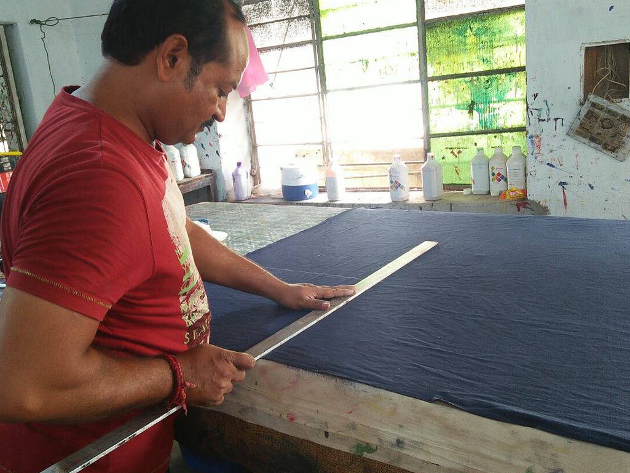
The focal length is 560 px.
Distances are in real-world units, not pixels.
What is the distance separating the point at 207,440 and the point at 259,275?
1.37ft

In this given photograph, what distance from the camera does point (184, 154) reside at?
4412 millimetres

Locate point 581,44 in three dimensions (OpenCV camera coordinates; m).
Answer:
(1.42, -1.02, 2.97)

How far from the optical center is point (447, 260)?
1.56m

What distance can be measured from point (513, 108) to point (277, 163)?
1929 millimetres

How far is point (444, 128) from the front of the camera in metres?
3.80

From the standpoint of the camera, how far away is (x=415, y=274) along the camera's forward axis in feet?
4.83

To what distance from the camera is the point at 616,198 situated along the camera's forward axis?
307 centimetres

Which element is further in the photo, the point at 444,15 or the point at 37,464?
the point at 444,15

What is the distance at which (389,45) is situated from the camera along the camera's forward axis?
12.6 ft

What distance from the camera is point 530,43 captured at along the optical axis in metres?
3.12

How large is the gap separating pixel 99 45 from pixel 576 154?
3763mm

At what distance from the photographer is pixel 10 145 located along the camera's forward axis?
14.7 feet

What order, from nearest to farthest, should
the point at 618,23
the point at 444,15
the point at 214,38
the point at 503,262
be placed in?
the point at 214,38
the point at 503,262
the point at 618,23
the point at 444,15

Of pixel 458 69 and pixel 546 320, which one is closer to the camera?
pixel 546 320

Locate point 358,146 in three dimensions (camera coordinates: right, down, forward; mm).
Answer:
(320, -673, 4171)

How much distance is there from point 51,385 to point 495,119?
338 centimetres

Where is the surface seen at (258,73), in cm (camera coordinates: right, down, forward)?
(-40, -114, 392)

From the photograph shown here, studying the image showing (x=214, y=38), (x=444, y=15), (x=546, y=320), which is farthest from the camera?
(x=444, y=15)

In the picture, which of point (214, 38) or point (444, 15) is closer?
point (214, 38)

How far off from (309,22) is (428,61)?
94cm

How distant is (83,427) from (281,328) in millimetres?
432

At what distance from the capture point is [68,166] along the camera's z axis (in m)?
0.77
